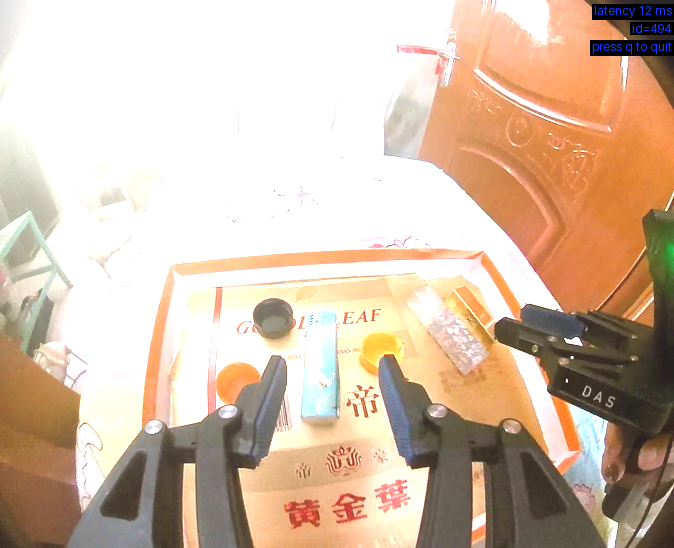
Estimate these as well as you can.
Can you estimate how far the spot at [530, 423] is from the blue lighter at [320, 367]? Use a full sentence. Going straight from the blue lighter at [320, 367] to the spot at [530, 423] covers 19.0 cm.
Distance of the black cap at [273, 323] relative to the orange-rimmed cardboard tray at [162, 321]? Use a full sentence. The real-world distance between the orange-rimmed cardboard tray at [162, 321] and the black cap at [273, 323] is approximately 8.3 cm.
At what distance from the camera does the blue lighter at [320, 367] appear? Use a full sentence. The depth of the blue lighter at [320, 367] is 15.7 cm.
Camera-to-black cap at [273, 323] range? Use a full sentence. From where the picture was taken, the black cap at [273, 323] is about 18.4 cm away.
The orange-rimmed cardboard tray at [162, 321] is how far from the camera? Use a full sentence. The estimated depth of the orange-rimmed cardboard tray at [162, 321] from the camera is 15.5 cm.
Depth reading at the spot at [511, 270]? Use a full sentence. In this image, the depth of the spot at [511, 270] is roughly 28.3 cm.
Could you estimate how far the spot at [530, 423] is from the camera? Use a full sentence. Measured from the camera, the spot at [530, 423] is 15.4 cm away.
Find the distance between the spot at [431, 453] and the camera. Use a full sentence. From the lens, the spot at [431, 453] is about 6.4 cm away.
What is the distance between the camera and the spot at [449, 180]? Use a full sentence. In this image, the depth of the spot at [449, 180] is roughly 45.1 cm.
